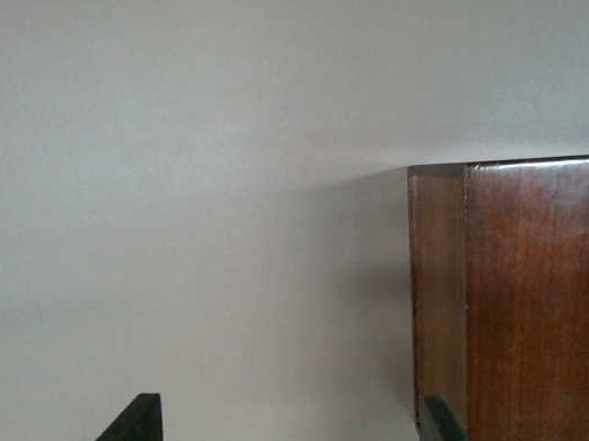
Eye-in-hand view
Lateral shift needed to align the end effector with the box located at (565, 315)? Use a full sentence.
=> Centering the tool tip on the box located at (565, 315) calls for a sideways translation of 21.0 centimetres right.
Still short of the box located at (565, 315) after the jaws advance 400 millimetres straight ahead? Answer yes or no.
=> no
